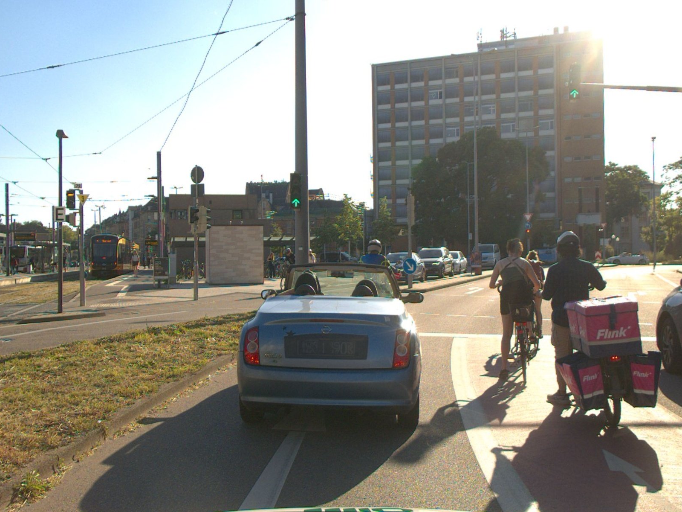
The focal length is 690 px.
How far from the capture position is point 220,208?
235 ft

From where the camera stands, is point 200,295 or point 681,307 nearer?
point 681,307

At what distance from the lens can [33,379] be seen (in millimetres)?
7377

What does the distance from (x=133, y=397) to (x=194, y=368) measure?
1.54 metres

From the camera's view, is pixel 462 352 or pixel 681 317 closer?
pixel 681 317

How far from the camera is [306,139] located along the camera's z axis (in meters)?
16.5

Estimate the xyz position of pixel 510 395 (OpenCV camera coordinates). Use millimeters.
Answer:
(1904, 1490, 7800)

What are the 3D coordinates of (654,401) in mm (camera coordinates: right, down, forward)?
(3350, 1482, 7454)

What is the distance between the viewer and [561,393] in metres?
7.36

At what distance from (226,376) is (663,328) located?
20.1 ft

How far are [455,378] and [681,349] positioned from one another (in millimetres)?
3020

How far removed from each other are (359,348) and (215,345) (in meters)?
5.07

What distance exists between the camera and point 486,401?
7.22m

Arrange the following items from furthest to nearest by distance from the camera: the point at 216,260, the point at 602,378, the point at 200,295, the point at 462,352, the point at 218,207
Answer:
the point at 218,207 > the point at 216,260 > the point at 200,295 > the point at 462,352 > the point at 602,378

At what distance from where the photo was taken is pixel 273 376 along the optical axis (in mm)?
5733

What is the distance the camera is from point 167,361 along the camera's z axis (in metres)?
8.86

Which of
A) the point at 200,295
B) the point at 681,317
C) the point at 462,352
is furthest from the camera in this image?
the point at 200,295

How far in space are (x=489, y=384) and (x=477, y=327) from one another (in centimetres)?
638

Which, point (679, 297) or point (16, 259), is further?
point (16, 259)

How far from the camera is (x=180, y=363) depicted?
28.8ft

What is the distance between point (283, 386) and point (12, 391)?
119 inches

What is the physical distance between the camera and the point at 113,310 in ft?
65.9

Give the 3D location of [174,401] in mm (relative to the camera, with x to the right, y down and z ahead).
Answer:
(-1714, 1425, 7061)
